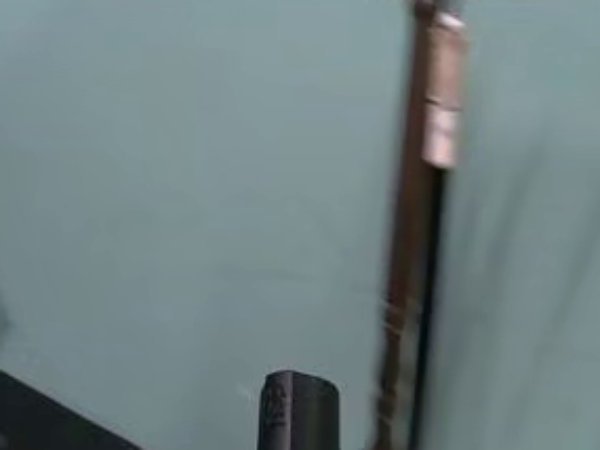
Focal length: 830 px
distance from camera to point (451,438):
17.4 inches
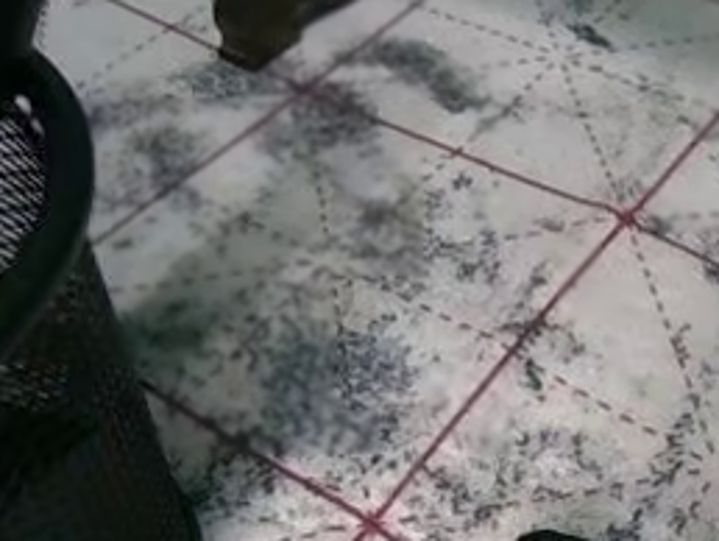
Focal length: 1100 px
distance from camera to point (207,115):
11.8 inches
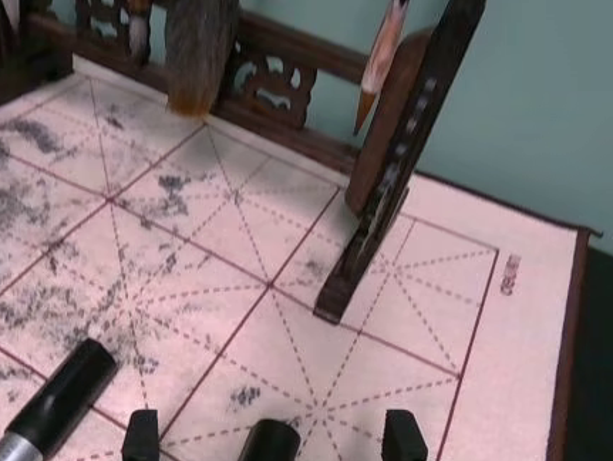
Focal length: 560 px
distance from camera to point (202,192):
12.6 inches
